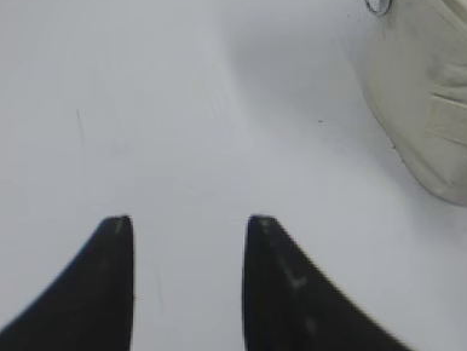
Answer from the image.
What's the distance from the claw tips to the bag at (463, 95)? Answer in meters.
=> 0.279 m.
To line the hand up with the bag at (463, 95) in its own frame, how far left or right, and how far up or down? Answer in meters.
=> 0.162 m to the right, then 0.045 m down.
